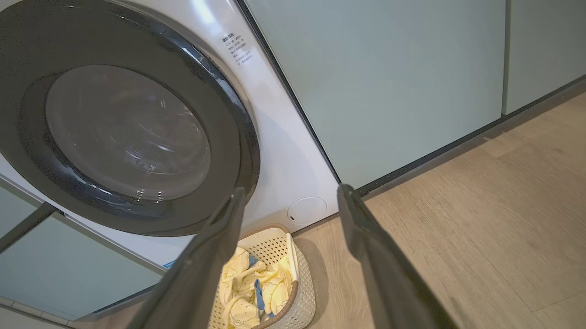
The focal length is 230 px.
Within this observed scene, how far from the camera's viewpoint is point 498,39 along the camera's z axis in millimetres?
412

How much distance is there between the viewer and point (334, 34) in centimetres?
36.5

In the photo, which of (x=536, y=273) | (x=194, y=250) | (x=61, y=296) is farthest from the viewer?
(x=61, y=296)

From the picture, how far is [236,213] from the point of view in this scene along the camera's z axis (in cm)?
8.5

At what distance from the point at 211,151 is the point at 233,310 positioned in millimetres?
358

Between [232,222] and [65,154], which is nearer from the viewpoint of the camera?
[232,222]

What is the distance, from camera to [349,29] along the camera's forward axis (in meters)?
0.364

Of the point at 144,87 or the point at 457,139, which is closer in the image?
the point at 144,87

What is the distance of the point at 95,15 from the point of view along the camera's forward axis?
0.907ft

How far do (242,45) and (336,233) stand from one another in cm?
51.0

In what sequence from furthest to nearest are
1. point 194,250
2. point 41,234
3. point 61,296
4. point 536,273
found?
point 61,296
point 41,234
point 536,273
point 194,250

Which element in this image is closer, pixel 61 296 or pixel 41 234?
pixel 41 234

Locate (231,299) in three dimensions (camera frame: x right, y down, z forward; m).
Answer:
(-0.134, 0.310, 0.502)

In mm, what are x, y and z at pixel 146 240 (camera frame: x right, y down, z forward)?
(-384, 206, 589)

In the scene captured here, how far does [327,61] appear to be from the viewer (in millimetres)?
387

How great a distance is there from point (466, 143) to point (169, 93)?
714 millimetres

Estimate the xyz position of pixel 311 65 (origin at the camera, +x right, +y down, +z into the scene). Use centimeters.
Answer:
(3.6, -17.1, 38.6)

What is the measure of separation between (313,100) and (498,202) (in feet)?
1.530

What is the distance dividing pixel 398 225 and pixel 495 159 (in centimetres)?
29.9

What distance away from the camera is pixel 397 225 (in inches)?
21.77

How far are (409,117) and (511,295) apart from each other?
0.370 metres

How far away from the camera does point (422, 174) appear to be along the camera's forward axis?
62.1 cm

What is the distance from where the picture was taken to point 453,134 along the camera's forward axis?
1.744 ft
